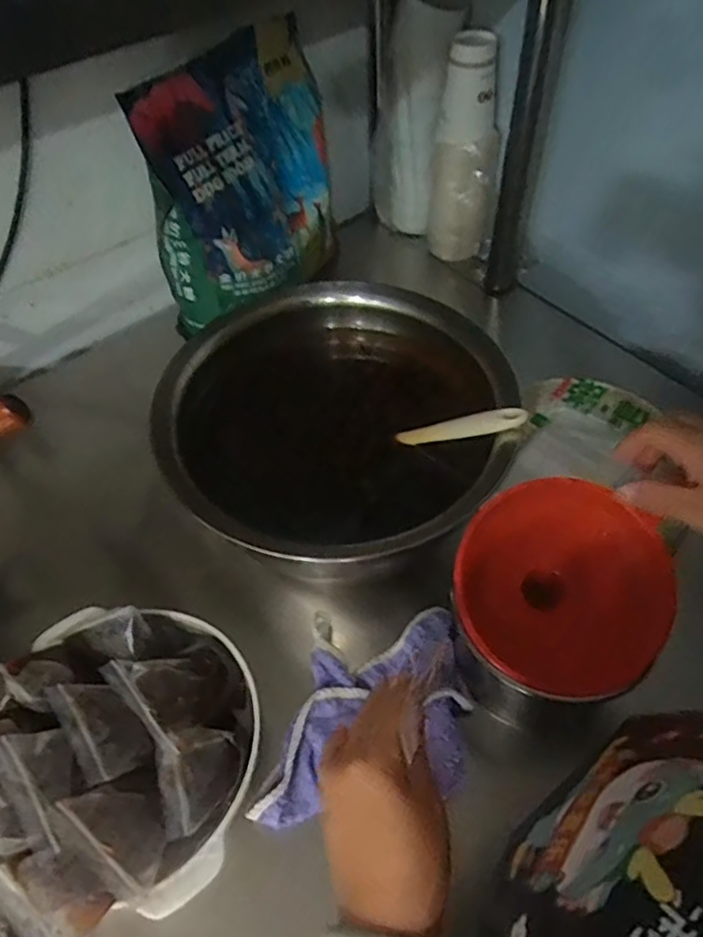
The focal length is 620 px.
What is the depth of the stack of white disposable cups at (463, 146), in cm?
81.3
